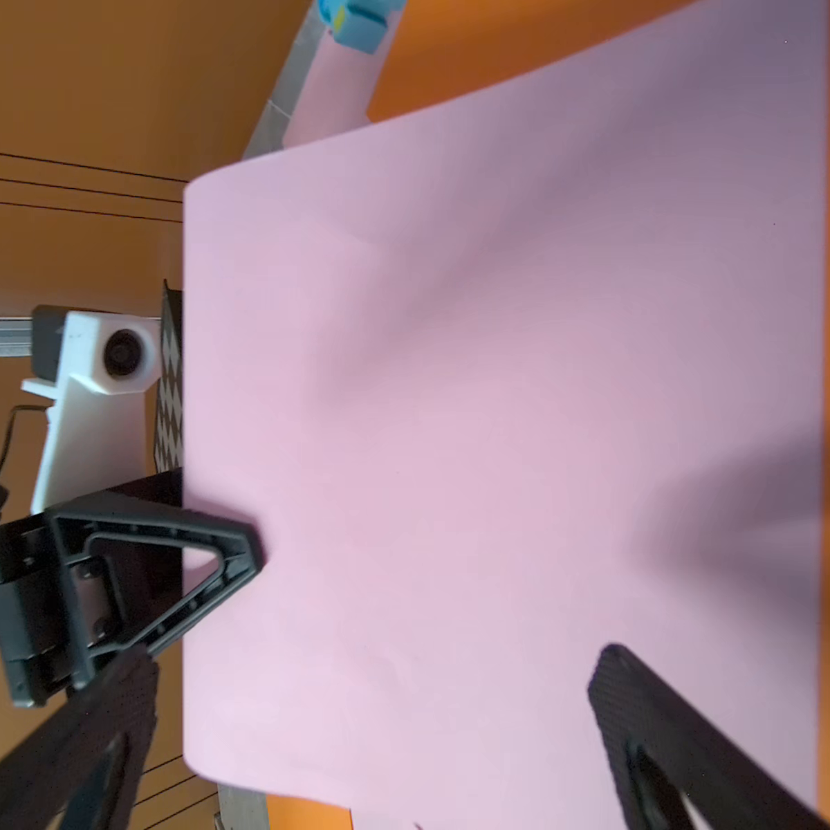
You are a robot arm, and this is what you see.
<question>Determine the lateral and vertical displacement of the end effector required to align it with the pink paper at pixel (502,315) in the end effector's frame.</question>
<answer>Right 3.4 cm; up 5.1 cm.</answer>
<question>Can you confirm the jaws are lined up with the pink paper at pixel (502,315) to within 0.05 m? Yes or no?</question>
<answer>No.</answer>
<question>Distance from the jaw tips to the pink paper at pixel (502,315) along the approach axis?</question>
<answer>6.4 cm.</answer>
